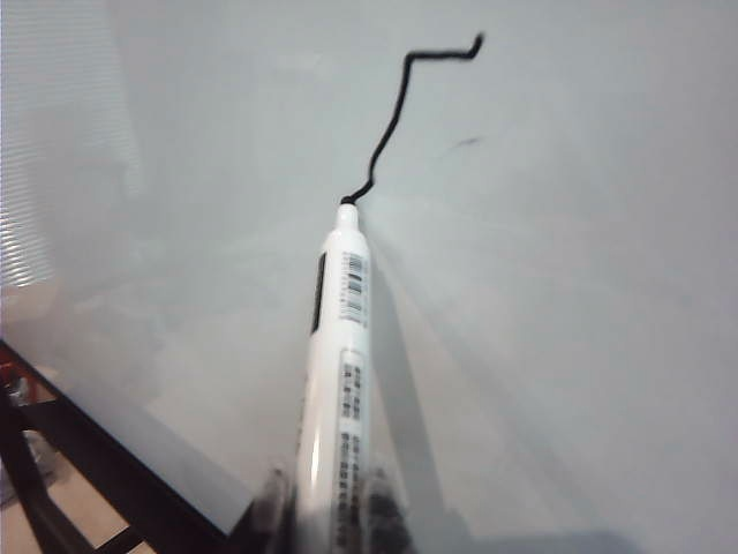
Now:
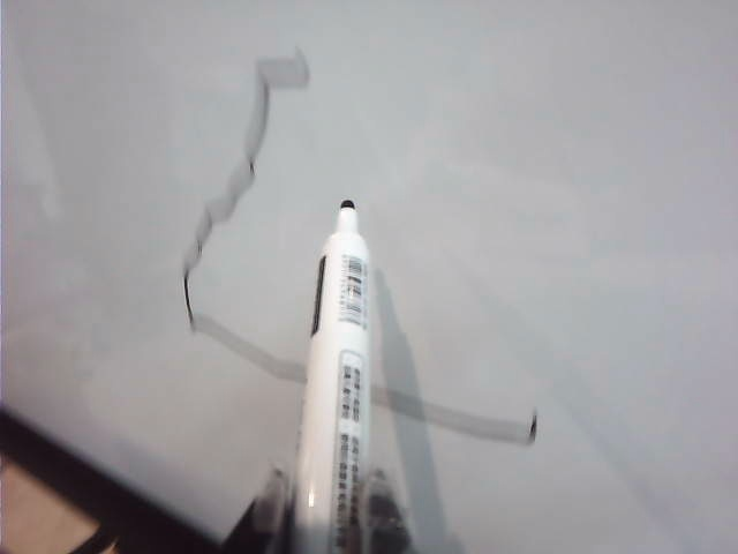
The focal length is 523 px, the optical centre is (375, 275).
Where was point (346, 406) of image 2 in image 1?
moved
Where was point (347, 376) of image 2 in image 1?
moved
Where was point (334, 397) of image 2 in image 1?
moved
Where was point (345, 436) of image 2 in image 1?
moved
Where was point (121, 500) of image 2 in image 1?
[185, 529]
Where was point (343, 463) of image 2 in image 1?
moved
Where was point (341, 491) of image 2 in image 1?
moved
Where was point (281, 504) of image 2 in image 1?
on the gripper
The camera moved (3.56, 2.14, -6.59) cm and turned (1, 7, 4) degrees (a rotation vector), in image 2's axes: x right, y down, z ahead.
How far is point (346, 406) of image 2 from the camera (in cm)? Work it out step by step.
In image 1: it moved, so can't triangulate
Depth by eye ≈ 11.1 cm
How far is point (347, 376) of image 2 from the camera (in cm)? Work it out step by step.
In image 1: it moved, so can't triangulate
Depth by eye ≈ 11.6 cm
